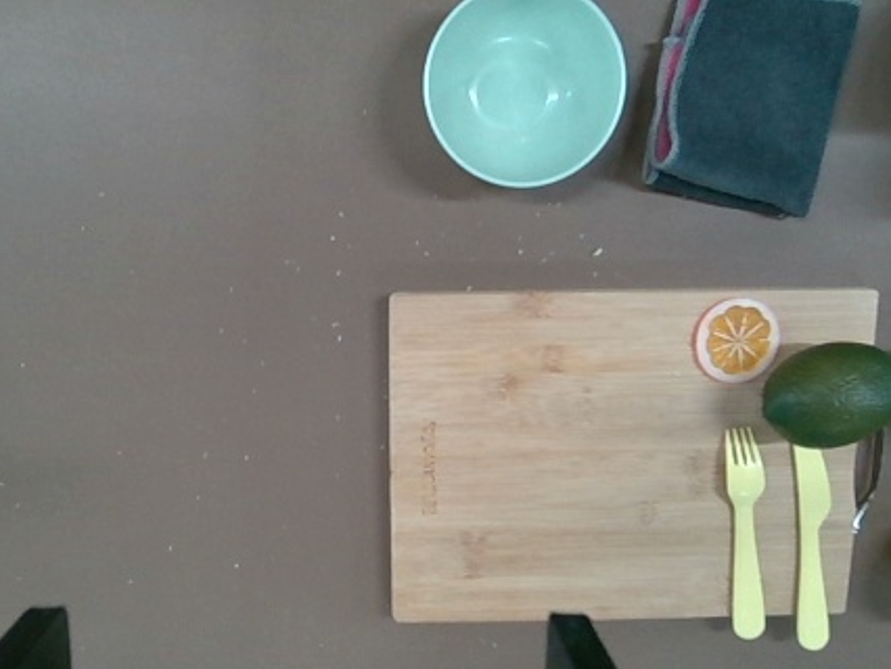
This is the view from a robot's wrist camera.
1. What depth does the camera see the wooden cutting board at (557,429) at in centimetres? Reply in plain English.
From where the picture was taken, the wooden cutting board is about 55.3 cm away.
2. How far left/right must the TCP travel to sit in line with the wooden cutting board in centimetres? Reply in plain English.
Compared with the fingertips, the wooden cutting board sits off to the side by 14.3 cm to the right.
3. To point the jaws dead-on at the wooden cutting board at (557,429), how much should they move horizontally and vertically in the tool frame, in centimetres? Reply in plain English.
To center the wooden cutting board at (557,429) on the tool axis, the gripper moves 14.3 cm to the right and 4.8 cm down.
